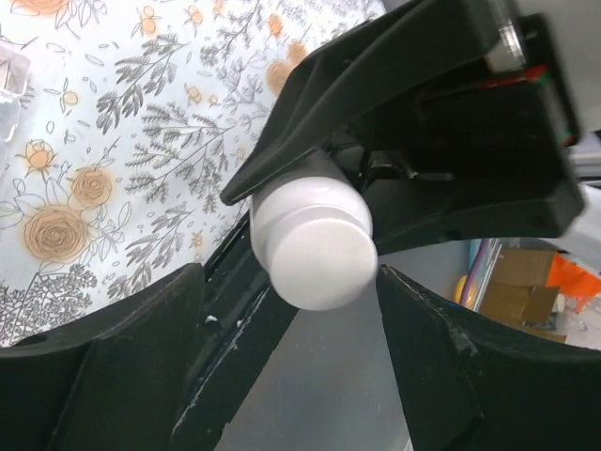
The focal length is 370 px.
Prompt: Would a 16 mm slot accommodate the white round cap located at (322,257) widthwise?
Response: Nope

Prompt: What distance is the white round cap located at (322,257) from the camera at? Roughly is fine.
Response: About 128 mm

